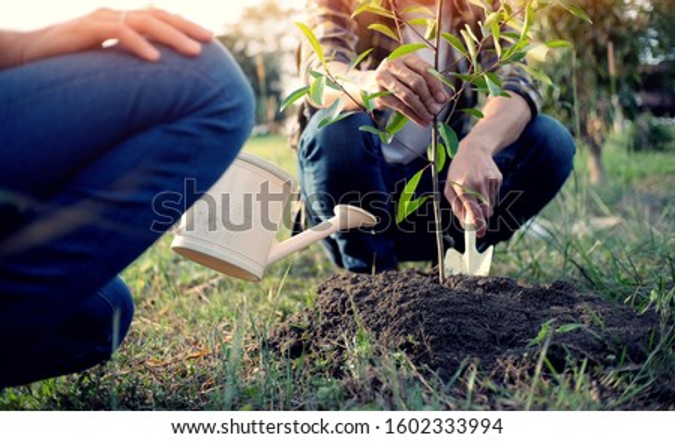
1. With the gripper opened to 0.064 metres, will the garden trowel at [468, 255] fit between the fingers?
no
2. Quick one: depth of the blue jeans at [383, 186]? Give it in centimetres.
about 221.8 centimetres
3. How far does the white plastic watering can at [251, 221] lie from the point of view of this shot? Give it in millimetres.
about 1939 millimetres
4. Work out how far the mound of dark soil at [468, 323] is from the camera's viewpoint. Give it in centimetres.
about 174.5 centimetres
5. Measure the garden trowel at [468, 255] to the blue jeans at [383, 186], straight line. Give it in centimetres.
about 28.8 centimetres
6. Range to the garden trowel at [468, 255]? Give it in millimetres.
about 2001 millimetres
